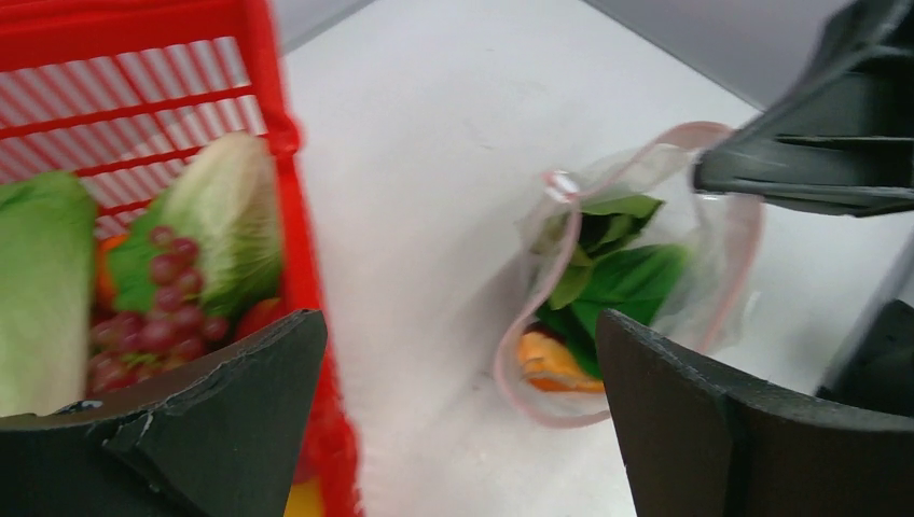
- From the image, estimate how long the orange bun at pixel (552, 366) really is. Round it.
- about 5 centimetres
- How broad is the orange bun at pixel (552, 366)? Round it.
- about 3 centimetres
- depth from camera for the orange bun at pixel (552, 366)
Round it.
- about 32 centimetres
